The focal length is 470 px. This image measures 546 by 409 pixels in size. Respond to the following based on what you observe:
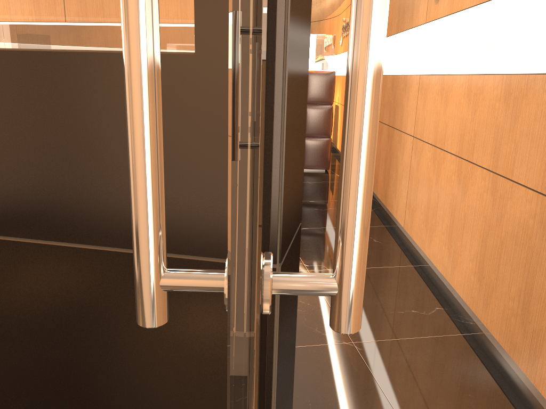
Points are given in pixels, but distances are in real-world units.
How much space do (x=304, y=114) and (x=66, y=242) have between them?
78 centimetres

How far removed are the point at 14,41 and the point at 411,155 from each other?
3447 millimetres

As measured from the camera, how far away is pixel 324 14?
10.1 meters

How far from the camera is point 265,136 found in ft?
1.02

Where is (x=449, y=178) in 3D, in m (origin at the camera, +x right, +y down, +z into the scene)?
(1.20, -0.18, 3.21)

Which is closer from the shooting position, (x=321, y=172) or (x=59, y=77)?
(x=59, y=77)

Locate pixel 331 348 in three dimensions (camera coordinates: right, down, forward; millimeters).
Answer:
(313, 774, 2538)

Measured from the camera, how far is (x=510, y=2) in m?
2.45

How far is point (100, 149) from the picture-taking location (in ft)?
4.02

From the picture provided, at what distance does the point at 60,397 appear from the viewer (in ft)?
4.81

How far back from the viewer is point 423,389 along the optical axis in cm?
222

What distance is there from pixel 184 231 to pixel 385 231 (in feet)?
11.5

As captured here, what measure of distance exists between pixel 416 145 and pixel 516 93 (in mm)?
1651

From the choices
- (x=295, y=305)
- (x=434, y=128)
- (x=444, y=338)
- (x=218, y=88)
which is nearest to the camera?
(x=218, y=88)

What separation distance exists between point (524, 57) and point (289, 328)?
1784 millimetres

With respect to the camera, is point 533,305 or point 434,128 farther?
point 434,128

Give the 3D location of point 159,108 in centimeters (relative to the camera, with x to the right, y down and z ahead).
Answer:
(-8, -7, 32)

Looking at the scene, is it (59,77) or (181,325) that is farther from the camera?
(181,325)

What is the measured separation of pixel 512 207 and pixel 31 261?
2.13 meters

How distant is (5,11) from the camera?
119 cm

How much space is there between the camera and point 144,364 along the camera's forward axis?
137cm

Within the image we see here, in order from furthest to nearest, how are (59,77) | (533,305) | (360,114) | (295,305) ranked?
(533,305)
(295,305)
(59,77)
(360,114)

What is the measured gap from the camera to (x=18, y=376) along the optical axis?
1479mm
